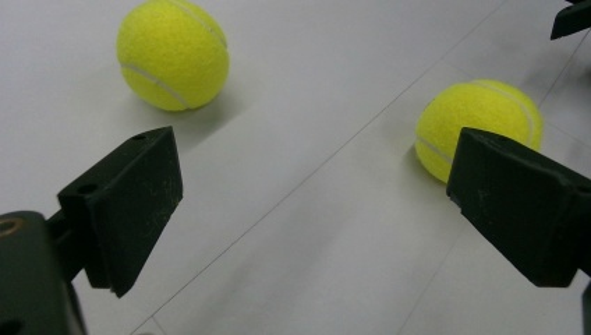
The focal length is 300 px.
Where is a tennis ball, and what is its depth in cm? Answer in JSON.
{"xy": [173, 57], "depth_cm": 16.3}
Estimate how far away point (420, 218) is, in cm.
18.9
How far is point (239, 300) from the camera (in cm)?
15.1
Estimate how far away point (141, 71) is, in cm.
16.6
